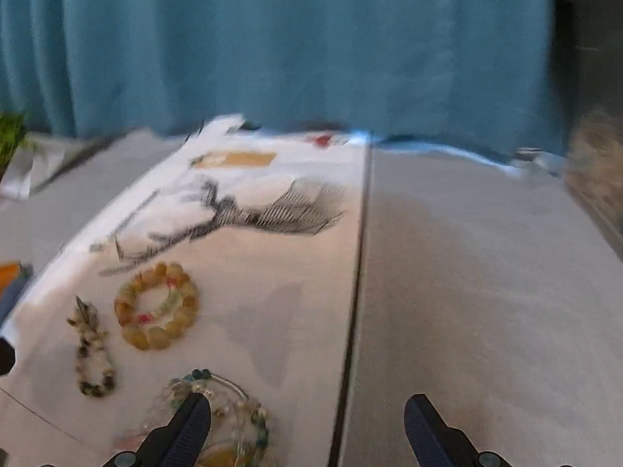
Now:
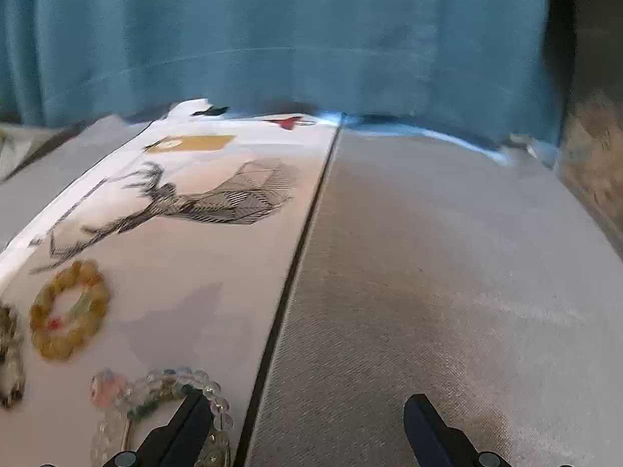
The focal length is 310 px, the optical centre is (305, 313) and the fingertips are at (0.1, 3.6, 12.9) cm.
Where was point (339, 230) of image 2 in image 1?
[389, 240]
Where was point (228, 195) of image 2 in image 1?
[287, 209]
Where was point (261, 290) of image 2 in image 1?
[337, 289]
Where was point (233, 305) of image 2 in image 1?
[315, 302]
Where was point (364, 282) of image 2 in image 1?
[414, 283]
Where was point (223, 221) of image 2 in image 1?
[289, 232]
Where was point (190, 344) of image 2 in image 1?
[282, 333]
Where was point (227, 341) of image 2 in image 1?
[317, 331]
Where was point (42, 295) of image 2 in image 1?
[124, 293]
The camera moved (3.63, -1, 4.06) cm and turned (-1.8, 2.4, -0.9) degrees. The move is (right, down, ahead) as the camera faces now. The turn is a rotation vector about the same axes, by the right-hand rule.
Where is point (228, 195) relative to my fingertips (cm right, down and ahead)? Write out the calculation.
In image 1: (287, 209)
Lens distortion: too large to triangulate
Depth ≈ 23.5 cm
Right of the camera ≈ -6.3 cm
Down from the camera ≈ -9.7 cm
Offset = (right, down, depth) - fingertips = (-6.3, -9.7, 23.5) - (0.1, 3.6, 12.9) = (-6.4, -13.3, 10.6) cm
Would closing now pinch that exact spot? no
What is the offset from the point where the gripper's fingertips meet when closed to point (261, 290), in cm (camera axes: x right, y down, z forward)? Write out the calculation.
In image 1: (337, 289)
Lens distortion: small
Corrected for the turn = (337, 289) rotated by (1.8, -2.4, 0.9) degrees = (324, 280)
Parallax in x = 324 - 261 = 63 px
Pixels from centre = 324 - 305 = 19 px
Depth = (focal length · move right - pixels from centre · move ahead) / parallax = (310 · 3.63 - 19 · 4.06) / 63 = (1125.3 - 77.14) / 63 = 1048.16 / 63 = 16.6 cm
Right of the camera = (x - centre x) · depth / focal length = (261 - 305) · 16.6 / 310 = -2.4 cm
Down from the camera = (y - centre y) · depth / focal length = (290 - 313) · 16.6 / 310 = -1.2 cm
Offset = (right, down, depth) - fingertips = (-2.4, -1.2, 16.6) - (0.1, 3.6, 12.9) = (-2.5, -4.8, 3.7) cm
Would closing now pinch that exact spot? no
